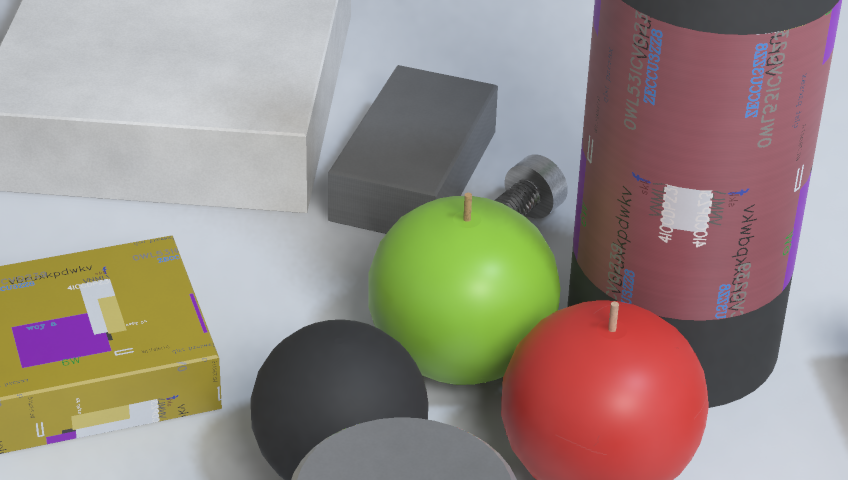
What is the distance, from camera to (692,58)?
0.58m

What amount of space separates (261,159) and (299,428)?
0.17 meters

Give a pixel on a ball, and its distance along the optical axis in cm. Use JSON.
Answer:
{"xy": [330, 388], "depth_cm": 59.7}

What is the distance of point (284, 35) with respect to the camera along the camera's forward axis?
0.78 m

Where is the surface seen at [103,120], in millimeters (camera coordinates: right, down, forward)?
(-120, -45, 734)

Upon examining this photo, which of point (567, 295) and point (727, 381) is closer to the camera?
point (727, 381)

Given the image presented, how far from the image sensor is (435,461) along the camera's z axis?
51.2 cm

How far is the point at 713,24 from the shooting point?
0.58 meters

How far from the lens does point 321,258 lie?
2.396 ft

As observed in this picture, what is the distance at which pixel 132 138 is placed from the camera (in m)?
0.74

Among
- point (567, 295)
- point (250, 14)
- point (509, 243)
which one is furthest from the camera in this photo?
point (250, 14)

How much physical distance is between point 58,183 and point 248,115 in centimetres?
8.0

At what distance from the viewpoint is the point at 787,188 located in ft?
2.05

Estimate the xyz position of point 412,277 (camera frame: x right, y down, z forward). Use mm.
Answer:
(-4, 12, 643)

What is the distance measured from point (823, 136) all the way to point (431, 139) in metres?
0.17

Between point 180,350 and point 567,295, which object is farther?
point 567,295

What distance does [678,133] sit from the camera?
60.2 centimetres

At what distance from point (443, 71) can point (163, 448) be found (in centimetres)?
25.2
